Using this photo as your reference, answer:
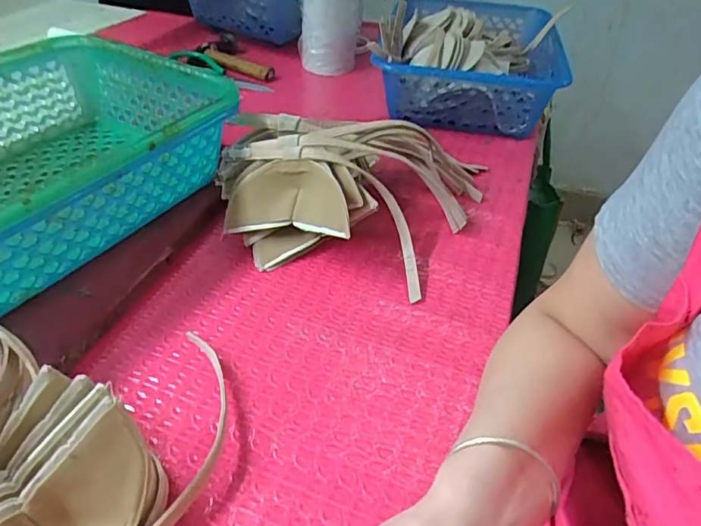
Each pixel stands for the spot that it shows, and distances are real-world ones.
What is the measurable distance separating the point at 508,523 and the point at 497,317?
0.25m

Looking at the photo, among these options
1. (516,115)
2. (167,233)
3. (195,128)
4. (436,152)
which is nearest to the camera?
(195,128)

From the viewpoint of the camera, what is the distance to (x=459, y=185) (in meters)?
0.60

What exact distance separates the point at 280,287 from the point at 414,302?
0.12m

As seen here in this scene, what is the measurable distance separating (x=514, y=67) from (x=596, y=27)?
2.594 feet

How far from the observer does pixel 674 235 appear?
9.86 inches

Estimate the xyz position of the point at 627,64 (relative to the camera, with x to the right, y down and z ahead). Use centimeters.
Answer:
(84.3, -60.4, 156.9)

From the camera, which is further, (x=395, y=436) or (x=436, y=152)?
(x=436, y=152)

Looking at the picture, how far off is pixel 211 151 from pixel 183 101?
82mm

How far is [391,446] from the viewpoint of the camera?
1.183 ft

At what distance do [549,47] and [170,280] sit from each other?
658 millimetres

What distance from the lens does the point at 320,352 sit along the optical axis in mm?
424

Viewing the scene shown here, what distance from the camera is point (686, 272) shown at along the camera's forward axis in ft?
0.82

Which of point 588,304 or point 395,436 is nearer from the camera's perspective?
point 588,304

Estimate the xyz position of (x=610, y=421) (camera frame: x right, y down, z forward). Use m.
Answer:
(0.132, 0.080, 0.261)

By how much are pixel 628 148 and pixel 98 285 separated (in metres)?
1.82

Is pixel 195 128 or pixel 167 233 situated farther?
pixel 167 233

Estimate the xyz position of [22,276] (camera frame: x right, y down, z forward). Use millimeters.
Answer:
(-254, 10, 398)

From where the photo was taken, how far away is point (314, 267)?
1.638 ft

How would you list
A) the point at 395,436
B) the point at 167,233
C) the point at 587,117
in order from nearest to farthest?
1. the point at 395,436
2. the point at 167,233
3. the point at 587,117

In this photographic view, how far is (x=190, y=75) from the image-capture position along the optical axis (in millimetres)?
537

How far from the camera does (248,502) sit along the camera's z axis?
0.33 meters

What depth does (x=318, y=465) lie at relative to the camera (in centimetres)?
34.8
